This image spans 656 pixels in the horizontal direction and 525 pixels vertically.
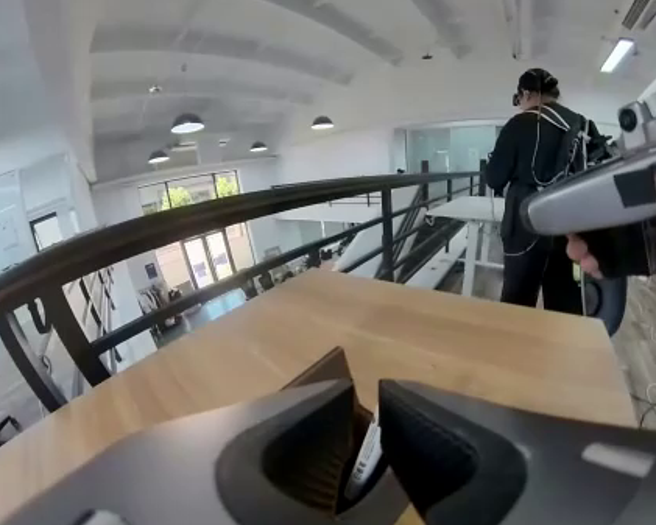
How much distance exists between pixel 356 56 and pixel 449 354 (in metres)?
5.78

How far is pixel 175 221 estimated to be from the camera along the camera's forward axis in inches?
22.15

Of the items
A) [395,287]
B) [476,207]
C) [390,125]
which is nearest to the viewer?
[395,287]

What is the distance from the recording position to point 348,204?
6658mm

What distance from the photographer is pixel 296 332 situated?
44.7 centimetres

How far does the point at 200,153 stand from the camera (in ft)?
18.05

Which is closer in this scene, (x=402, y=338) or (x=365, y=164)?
(x=402, y=338)

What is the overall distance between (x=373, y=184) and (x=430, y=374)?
103.2 centimetres

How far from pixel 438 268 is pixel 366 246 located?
143.3 cm

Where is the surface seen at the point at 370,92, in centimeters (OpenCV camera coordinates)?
(86.5, -402.7, 483.6)

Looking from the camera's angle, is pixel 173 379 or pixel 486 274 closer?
pixel 173 379

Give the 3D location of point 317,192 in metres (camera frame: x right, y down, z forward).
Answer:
(-0.046, -0.271, 0.899)

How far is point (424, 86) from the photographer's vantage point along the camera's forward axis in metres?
4.13

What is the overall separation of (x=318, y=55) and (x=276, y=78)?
104.9 centimetres

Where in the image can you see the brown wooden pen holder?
[321, 376]

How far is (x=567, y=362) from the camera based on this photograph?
234mm

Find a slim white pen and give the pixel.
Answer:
(363,455)

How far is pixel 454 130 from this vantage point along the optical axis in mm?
5324

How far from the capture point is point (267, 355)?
392 mm
